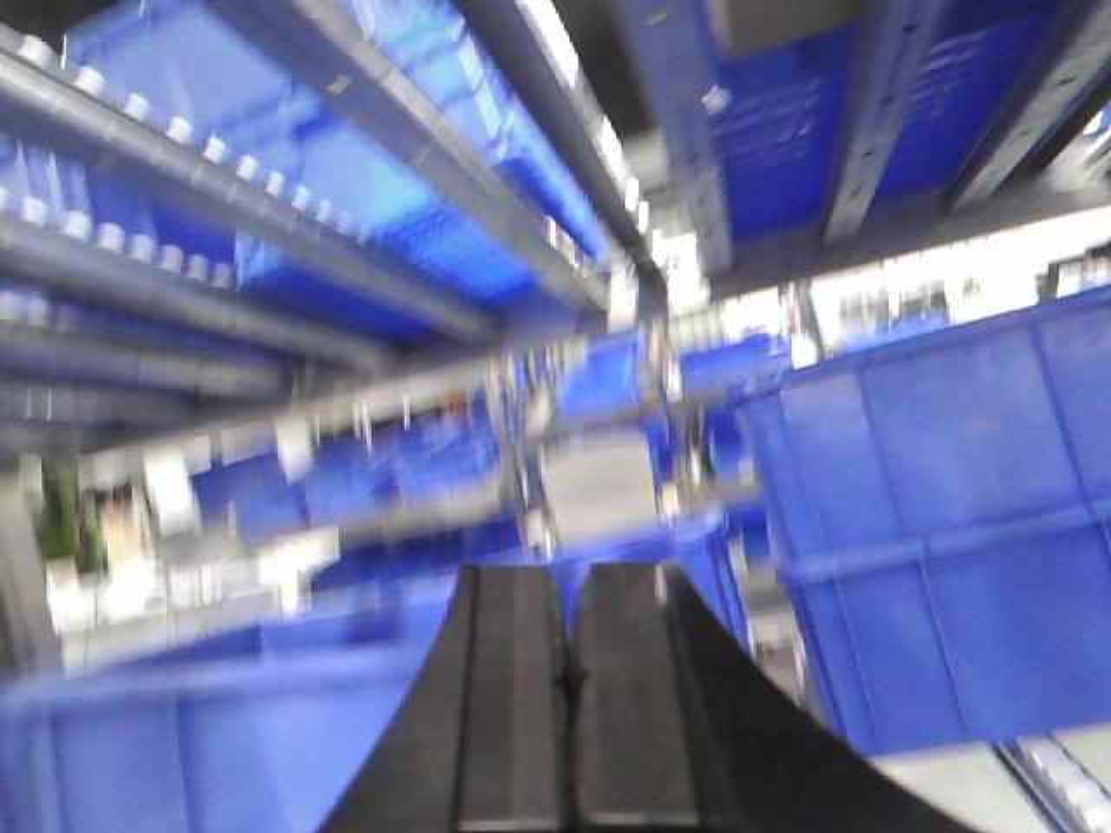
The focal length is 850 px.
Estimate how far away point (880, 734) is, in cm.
68.1
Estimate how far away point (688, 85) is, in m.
0.555
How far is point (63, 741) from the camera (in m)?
0.554
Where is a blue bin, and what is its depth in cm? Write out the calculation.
Location: (934, 467)
Edges: (921, 337), (1023, 735)
Size in pixels = √((1023 - 921)² + (735 - 337)²) = 411 px
Real size ≈ 31.1 cm
Depth = focal length · real size / size in pixels = 850 · 31.1 / 411 = 64.3 cm
